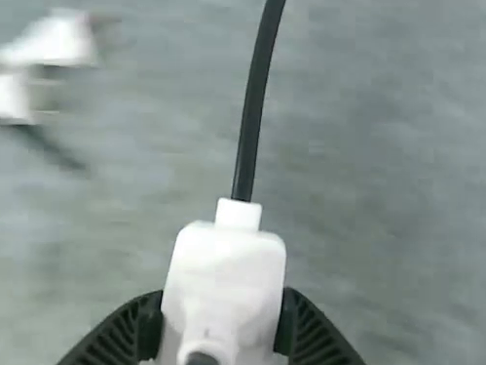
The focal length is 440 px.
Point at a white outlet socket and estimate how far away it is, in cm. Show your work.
Location: (222, 285)
Edges: (161, 300), (277, 321)
Apparent size = √((277 − 161)² + (321 − 300)²) = 118 px
Physical size ≈ 3.2 cm
Distance = focal length × physical size ÷ apparent size = 440 × 3.2 ÷ 118 = 11.9 cm
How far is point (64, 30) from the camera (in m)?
0.210
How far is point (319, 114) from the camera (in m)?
0.210
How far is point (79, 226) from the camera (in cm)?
20.4
